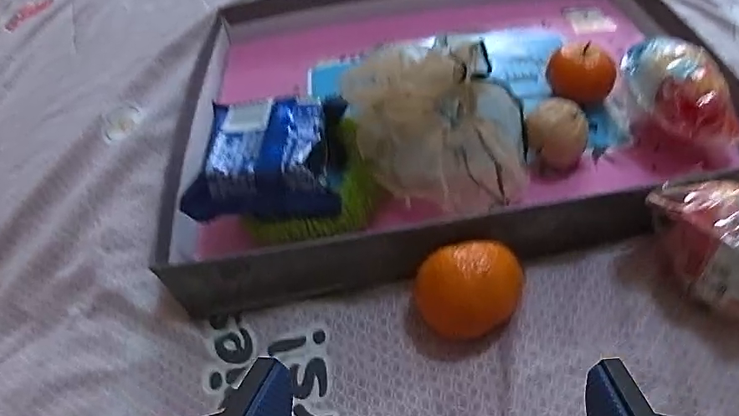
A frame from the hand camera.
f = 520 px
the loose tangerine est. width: 1.6 in
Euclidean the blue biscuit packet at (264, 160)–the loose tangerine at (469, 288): 3.8 in
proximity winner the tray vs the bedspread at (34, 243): the tray
